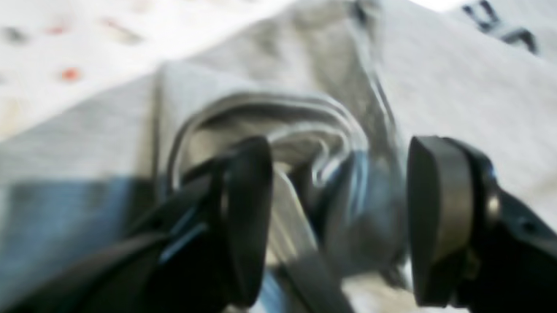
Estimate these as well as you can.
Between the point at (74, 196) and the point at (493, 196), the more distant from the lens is the point at (74, 196).
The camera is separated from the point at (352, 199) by 6.2 in.
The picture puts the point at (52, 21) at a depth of 7.4 in.
